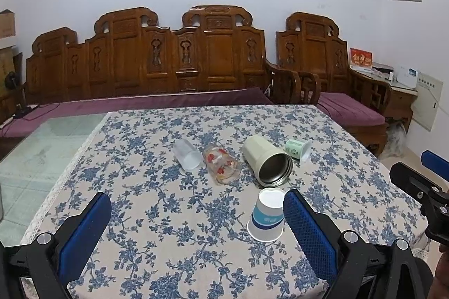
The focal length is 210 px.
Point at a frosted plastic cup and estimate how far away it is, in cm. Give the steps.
Pixel: (186, 155)
Opposite edges: (177, 140), (196, 167)
Apparent span = √((196 - 177)² + (167 - 140)²) = 33 px
Physical span ≈ 8.9 cm
Distance from the camera = focal length · physical span / apparent span = 210 · 8.9 / 33 = 56.6 cm
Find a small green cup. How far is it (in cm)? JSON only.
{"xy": [298, 150], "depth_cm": 53.2}
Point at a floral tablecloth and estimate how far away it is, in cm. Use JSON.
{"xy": [184, 244], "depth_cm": 34.5}
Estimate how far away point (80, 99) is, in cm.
154.9
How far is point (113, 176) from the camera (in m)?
0.521
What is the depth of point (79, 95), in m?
1.538
